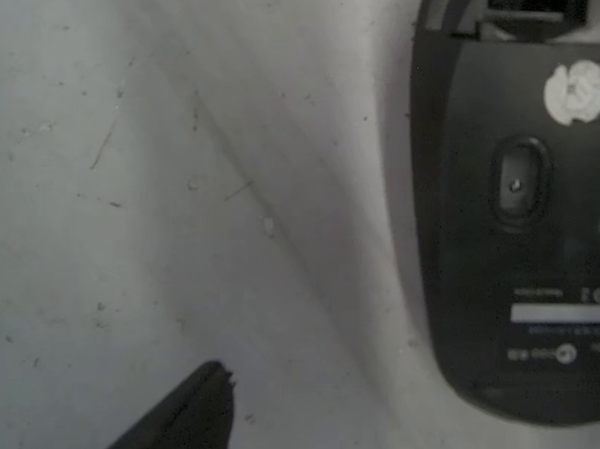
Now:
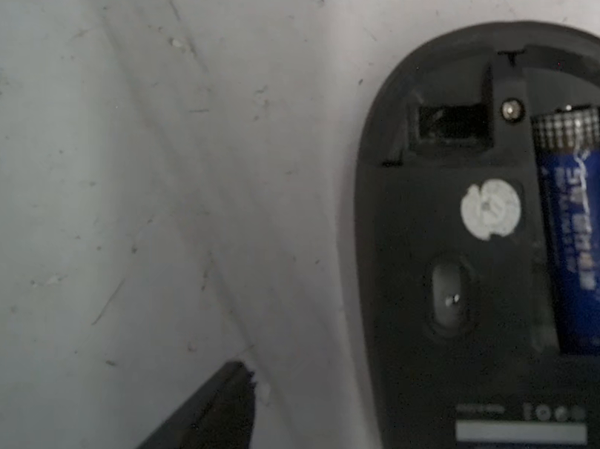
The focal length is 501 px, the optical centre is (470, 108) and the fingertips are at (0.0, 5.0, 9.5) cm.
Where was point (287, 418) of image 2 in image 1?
[293, 250]
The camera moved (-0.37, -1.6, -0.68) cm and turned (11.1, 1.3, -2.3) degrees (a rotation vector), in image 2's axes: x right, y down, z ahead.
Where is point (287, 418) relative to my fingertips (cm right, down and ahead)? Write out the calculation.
In image 1: (293, 250)
Lens distortion: small, but non-square pixels can throw off triangulation
Depth by eye: about 11.6 cm
Right of the camera: about -4.2 cm
Down from the camera: about 6.8 cm
Offset = (right, down, depth) - fingertips = (-4.2, 6.8, 11.6) - (0.0, 5.0, 9.5) = (-4.2, 1.8, 2.1) cm
Is that point where the fingertips would close? no
